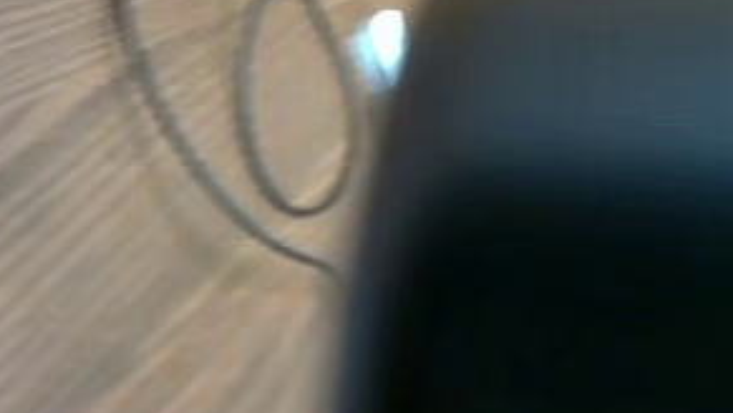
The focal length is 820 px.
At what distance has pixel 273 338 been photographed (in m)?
0.498

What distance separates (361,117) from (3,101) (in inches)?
12.88

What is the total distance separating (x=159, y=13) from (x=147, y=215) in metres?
0.108

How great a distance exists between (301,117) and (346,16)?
0.412 ft

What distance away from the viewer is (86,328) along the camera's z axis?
0.377 m

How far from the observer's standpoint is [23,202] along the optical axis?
1.172 feet

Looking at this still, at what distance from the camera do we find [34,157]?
0.364 metres

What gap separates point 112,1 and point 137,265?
12.7cm

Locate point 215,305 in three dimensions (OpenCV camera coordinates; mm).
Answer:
(-75, 51, 455)

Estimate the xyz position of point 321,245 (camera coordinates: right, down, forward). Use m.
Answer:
(-0.027, 0.025, 0.565)

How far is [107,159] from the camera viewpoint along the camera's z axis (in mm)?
401

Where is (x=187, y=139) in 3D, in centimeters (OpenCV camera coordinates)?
(-9.0, -3.6, 45.5)

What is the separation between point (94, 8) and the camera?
406mm

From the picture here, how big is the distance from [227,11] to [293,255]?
15.3 cm

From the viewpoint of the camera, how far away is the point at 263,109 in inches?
20.66

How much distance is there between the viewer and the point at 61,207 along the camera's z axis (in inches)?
14.71

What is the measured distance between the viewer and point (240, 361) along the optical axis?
46.8cm
